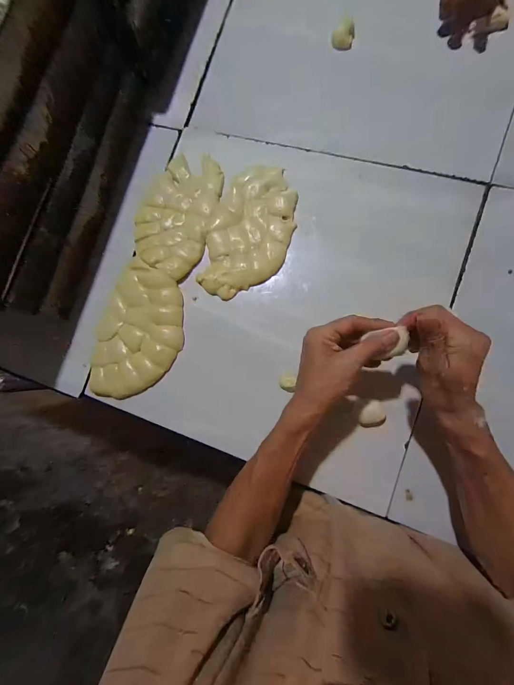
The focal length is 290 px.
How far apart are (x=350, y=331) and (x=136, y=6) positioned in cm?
59.1

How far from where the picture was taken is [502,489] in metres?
0.290

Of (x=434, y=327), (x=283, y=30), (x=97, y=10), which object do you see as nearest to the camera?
(x=434, y=327)

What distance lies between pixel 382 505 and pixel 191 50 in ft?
2.777

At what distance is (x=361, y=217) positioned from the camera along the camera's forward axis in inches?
16.82

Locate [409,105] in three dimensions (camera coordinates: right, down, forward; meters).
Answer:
(0.308, -0.479, 0.587)

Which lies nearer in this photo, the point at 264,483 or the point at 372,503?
the point at 264,483

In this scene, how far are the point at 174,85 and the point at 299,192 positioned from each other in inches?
13.42

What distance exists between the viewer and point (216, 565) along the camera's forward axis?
11.89 inches

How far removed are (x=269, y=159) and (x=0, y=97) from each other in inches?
13.73

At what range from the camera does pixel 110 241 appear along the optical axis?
0.514 meters

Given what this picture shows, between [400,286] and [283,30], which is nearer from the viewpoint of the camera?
[400,286]

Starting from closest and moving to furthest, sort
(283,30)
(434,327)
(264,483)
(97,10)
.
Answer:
(434,327), (264,483), (97,10), (283,30)

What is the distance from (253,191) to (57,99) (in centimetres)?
29.1

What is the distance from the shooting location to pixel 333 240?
1.452ft

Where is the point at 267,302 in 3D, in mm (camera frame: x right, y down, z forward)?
(17, -63, 459)

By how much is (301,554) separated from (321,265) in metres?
0.370

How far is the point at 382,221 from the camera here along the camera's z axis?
413 millimetres

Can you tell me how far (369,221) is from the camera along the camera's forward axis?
0.422 meters

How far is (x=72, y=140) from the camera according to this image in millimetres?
432

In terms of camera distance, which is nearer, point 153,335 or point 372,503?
point 372,503

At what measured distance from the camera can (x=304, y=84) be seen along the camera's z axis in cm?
63.6

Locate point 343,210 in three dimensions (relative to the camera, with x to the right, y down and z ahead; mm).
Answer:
(131, -198, 438)
